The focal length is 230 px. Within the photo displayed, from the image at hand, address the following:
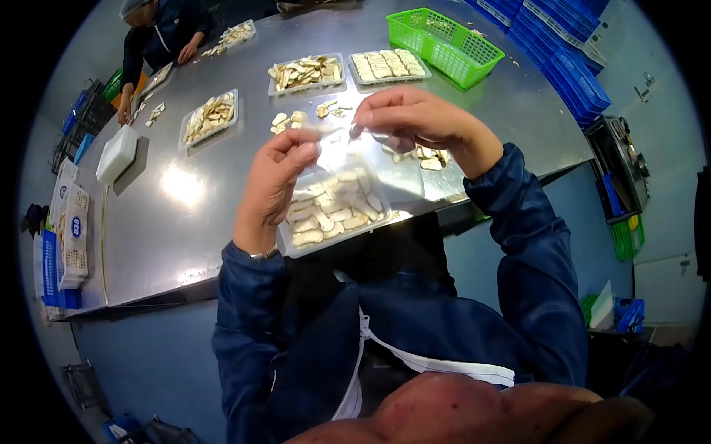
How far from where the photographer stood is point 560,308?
6.60 inches

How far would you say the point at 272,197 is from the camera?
0.795 ft

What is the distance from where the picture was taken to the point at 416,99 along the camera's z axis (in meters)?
0.211

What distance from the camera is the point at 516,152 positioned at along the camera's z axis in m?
0.229

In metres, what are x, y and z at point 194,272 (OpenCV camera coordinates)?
(-0.410, 0.116, 0.411)

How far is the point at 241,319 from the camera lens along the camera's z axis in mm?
264

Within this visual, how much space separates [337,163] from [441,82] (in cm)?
40.7

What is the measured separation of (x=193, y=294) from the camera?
0.851 meters

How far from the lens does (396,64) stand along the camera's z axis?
0.515 metres

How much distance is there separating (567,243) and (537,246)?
2.58 inches

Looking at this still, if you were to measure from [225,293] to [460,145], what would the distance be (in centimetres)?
35.8

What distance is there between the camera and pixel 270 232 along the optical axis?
274 millimetres

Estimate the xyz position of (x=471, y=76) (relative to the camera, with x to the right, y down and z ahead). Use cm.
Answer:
(28.8, -41.3, 49.2)

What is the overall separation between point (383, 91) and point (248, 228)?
22.4 cm

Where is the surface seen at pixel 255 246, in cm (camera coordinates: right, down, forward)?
(-14.2, 2.9, 26.2)

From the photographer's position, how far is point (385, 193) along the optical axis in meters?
0.435
